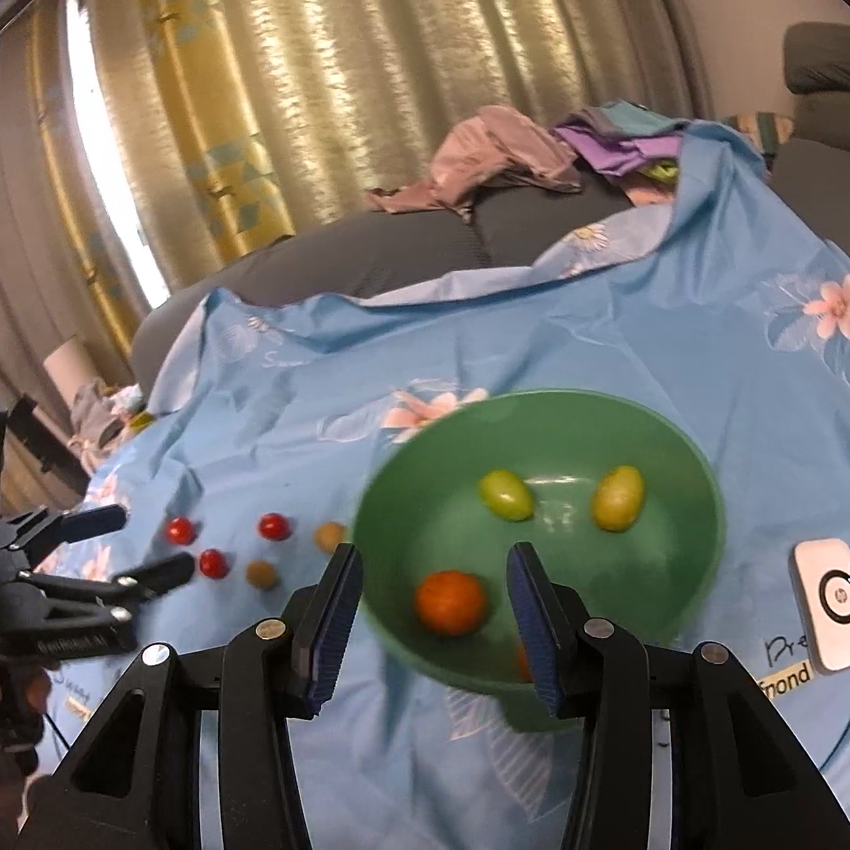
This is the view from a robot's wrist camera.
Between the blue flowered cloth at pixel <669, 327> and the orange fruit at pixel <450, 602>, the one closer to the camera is the orange fruit.
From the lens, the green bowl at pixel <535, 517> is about 28.4 cm away.
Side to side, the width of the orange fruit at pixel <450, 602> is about 4.3 cm.
